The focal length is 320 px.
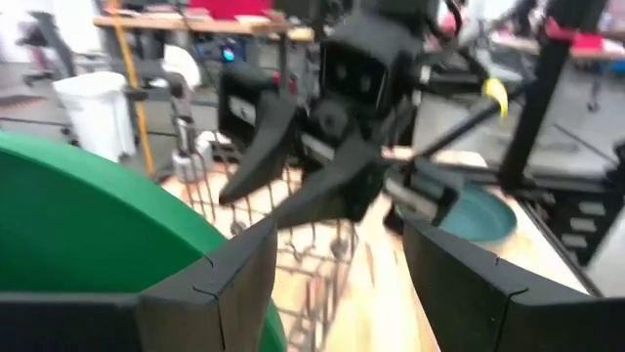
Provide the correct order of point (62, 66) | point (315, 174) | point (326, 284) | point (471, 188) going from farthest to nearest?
point (62, 66), point (471, 188), point (326, 284), point (315, 174)

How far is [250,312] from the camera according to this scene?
0.250 feet

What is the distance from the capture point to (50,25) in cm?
252.6

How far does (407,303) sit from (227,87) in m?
0.342

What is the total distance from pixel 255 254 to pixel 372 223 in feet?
1.647

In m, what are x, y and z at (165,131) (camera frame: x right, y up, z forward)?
(-1.482, 0.470, 3.119)

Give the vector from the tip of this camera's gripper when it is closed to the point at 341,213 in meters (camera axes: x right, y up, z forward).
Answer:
(0.007, -0.004, 0.099)

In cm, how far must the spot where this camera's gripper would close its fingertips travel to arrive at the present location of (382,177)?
9.0

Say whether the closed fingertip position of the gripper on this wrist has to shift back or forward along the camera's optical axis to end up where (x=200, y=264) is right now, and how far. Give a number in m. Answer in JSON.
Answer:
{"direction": "back", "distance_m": 0.040}

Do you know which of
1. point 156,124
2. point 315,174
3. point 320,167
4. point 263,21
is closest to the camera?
point 315,174

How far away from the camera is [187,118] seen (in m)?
0.616

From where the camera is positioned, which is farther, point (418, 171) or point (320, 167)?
point (320, 167)

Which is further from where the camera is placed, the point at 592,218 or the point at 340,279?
the point at 592,218

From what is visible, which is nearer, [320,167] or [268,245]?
[268,245]

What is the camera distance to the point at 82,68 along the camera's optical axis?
104.64 inches

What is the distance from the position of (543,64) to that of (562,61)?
29 mm

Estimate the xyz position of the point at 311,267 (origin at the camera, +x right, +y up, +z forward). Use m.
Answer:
(-0.006, -0.129, 0.463)

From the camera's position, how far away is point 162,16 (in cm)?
221.2

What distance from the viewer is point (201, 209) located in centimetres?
57.8

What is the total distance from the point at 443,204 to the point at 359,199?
51mm

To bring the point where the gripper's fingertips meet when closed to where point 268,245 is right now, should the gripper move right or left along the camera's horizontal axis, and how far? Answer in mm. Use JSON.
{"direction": "left", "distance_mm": 23}

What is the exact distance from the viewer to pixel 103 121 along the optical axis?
230.9 centimetres

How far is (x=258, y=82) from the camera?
224 millimetres

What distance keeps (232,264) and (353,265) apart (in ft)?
1.378

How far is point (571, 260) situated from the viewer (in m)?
0.488

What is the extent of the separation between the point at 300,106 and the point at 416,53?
7.9 cm

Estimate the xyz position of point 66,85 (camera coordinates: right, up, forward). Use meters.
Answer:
(-1.743, 0.655, 2.196)
